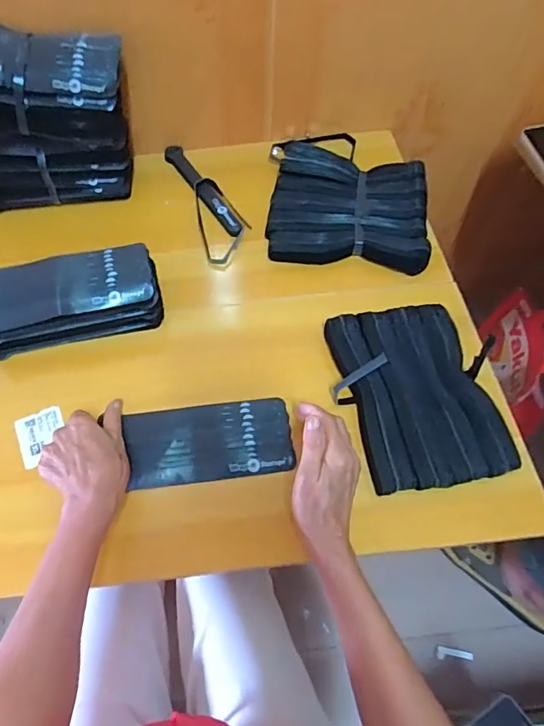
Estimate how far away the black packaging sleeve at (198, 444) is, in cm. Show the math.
Opposite edges: (126, 453), (290, 433)
Real span ≈ 17.3 cm
Apparent span = √((290 − 126)² + (453 − 433)²) = 165 px
Focal length ≈ 480 px
Distance from the camera = focal length × real span / apparent span = 480 × 17.3 / 165 = 50.3 cm
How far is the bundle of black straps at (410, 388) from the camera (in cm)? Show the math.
Opposite edges: (392, 308), (452, 486)
Real span ≈ 19.8 cm
Apparent span = √((452 − 392)² + (486 − 308)²) = 188 px
Distance from the camera = focal length × real span / apparent span = 480 × 19.8 / 188 = 50.6 cm
